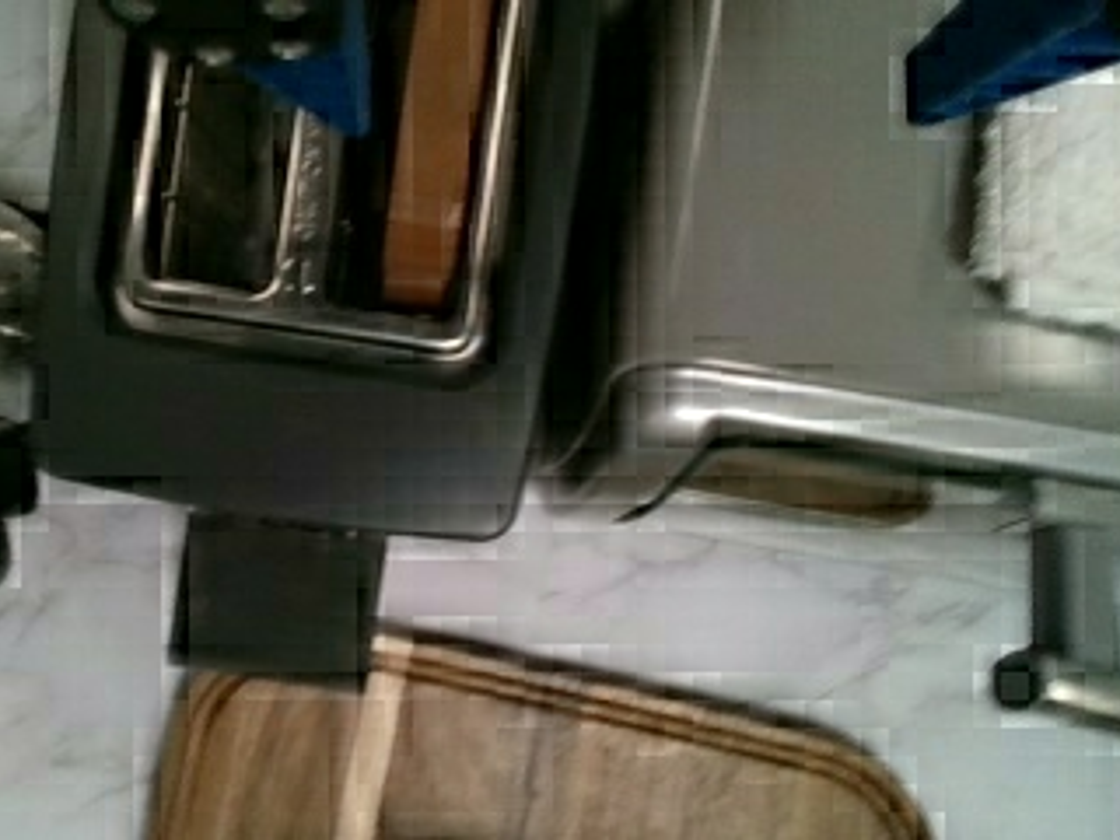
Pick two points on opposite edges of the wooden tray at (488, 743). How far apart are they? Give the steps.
Actual span: about 26.6 cm
Edges: (173, 736), (834, 736)
Span in pixels = 834 - 173 = 661 px
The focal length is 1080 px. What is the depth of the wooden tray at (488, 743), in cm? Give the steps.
Depth = focal length * actual span / span in pixels = 1080 * 26.6 / 661 = 43.5 cm
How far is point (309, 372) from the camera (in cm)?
27.9
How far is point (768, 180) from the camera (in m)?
0.247
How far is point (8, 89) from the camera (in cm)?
46.5
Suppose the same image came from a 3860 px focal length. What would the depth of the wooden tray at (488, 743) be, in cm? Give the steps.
Depth = focal length * actual span / span in pixels = 3860 * 26.6 / 661 = 155.3 cm
